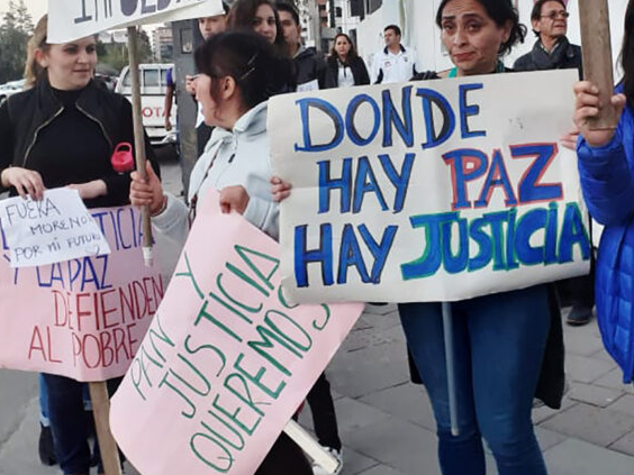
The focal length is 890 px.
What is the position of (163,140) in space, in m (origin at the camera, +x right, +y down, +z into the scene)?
(-2.85, -1.82, 16.93)

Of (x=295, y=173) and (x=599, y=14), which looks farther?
(x=295, y=173)

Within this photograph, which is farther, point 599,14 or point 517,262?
point 517,262

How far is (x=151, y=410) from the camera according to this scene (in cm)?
291

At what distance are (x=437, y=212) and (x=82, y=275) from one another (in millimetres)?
1576

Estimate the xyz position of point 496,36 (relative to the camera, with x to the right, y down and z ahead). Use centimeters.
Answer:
(53, -59, 255)

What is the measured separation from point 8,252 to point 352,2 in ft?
184

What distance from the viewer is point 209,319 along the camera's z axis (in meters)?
2.80

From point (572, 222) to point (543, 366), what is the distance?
49 centimetres

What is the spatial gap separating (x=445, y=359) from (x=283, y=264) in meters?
0.55

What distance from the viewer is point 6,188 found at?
3573mm

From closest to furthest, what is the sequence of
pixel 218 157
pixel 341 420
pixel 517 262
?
pixel 517 262
pixel 218 157
pixel 341 420

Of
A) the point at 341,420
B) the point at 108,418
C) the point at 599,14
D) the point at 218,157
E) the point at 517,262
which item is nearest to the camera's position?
the point at 599,14

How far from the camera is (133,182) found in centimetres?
315

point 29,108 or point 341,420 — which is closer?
point 29,108

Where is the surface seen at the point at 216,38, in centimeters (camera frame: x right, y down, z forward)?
(-33, -65, 290)

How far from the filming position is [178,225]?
3.47m

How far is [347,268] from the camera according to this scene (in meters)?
2.60

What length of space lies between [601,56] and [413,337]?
3.51ft

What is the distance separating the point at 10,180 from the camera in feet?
11.4

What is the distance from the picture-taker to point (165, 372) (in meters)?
2.88

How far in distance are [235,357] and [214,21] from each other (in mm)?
3027

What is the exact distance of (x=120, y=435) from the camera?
9.79 ft
